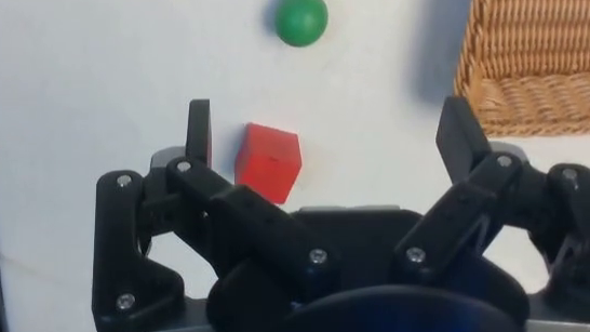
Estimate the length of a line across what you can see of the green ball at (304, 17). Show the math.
True size ≈ 4.0 cm
Edges: (276, 17), (326, 17)
Apparent size = 326 - 276 = 50 px
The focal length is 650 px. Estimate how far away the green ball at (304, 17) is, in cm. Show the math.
Depth = focal length · true size / apparent size = 650 · 4.0 / 50 = 52.0 cm
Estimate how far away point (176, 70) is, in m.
0.580
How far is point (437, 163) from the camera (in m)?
0.650
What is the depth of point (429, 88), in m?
0.597
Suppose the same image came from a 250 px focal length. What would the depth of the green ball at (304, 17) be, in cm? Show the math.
Depth = focal length · true size / apparent size = 250 · 4.0 / 50 = 20.0 cm
